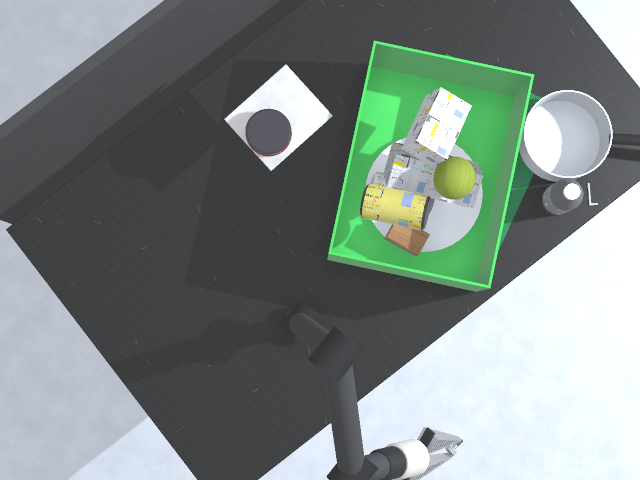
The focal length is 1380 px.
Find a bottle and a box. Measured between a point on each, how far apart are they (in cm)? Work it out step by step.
Bottle: pixel (562, 196), depth ≈ 258.8 cm
Box: pixel (436, 127), depth ≈ 250.3 cm
Offset in the image plane ≈ 27.3 cm
Depth offset = 258.8 - 250.3 = 8.5 cm
Straight-line distance = √(offset in the image plane² + depth offset²) = √(27.3² + 8.5²) = 28.6 cm
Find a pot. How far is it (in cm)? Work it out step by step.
Location: (568, 136)
Edge pixels: (522, 158), (606, 113)
Size in pixels = √((606 - 522)² + (158 - 113)²) = 95 px
Real size ≈ 18.2 cm
Distance = focal length × real size / size in pixels = 1380 × 18.2 / 95 = 264.4 cm
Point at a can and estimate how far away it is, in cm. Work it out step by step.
Location: (395, 206)
Edge pixels: (361, 200), (428, 213)
Size in pixels = √((428 - 361)² + (213 - 200)²) = 68 px
Real size ≈ 12.6 cm
Distance = focal length × real size / size in pixels = 1380 × 12.6 / 68 = 255.7 cm
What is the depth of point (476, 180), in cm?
257.9
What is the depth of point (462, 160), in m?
2.514
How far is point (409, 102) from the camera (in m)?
2.736
